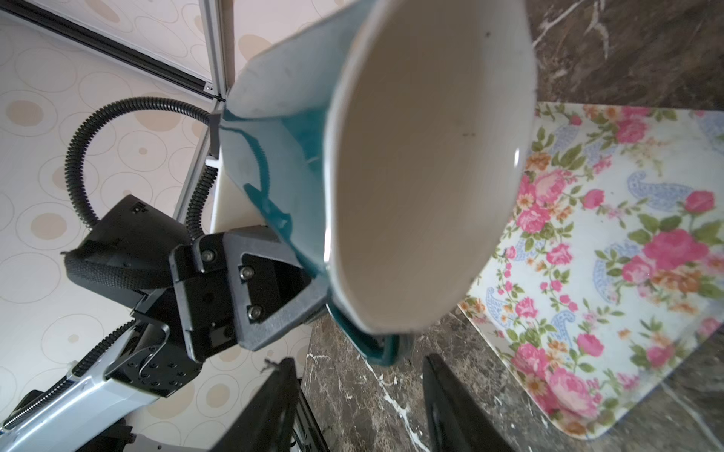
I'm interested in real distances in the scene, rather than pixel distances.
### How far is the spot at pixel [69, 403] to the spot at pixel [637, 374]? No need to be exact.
They're about 436 mm apart.

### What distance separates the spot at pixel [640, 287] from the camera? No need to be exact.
Around 172 mm.

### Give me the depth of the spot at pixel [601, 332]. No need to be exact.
The depth is 184 mm.

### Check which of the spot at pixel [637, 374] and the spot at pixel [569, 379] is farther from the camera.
It would be the spot at pixel [569, 379].

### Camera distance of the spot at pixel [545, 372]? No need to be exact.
209 mm from the camera.

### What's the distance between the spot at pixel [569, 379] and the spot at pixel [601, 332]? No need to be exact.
Around 42 mm.

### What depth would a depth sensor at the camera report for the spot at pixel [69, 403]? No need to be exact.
It's about 216 mm away.

